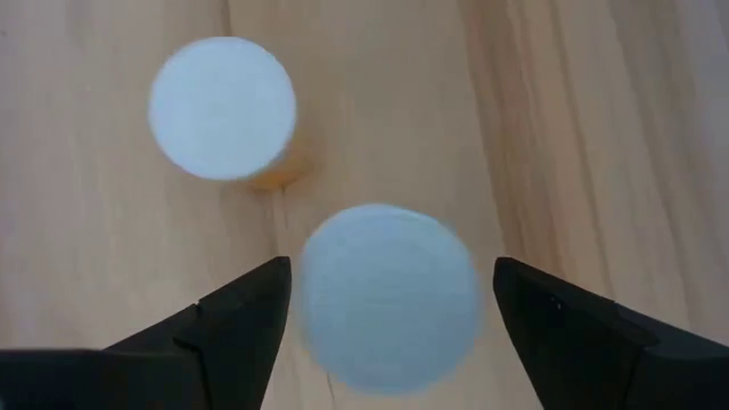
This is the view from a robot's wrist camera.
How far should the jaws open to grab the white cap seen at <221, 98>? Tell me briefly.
Roughly 45 millimeters.
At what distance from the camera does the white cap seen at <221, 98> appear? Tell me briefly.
114 millimeters, roughly.
